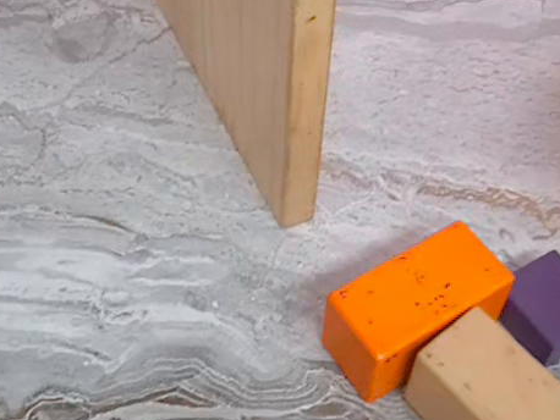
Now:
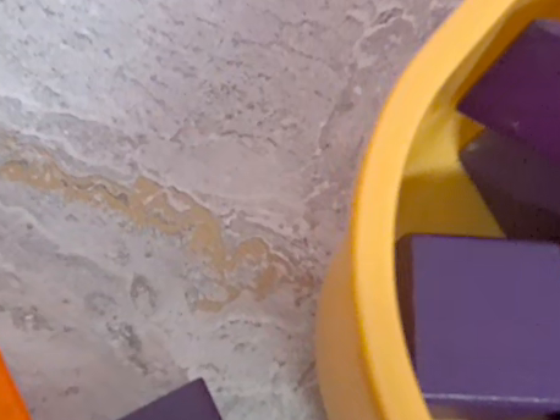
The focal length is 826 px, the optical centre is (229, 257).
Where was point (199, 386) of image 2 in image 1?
[556, 251]
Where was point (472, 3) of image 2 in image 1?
out of view
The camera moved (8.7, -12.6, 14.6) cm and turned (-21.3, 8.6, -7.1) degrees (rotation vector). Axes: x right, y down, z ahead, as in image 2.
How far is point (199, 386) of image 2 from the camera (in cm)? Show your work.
Same point in image 1: (556, 251)
Lens distortion: small, but non-square pixels can throw off triangulation
Estimated depth ~ 15.4 cm
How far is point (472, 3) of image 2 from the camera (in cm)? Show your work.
Same point in image 1: out of view, so can't triangulate
Estimated depth ~ 12.4 cm
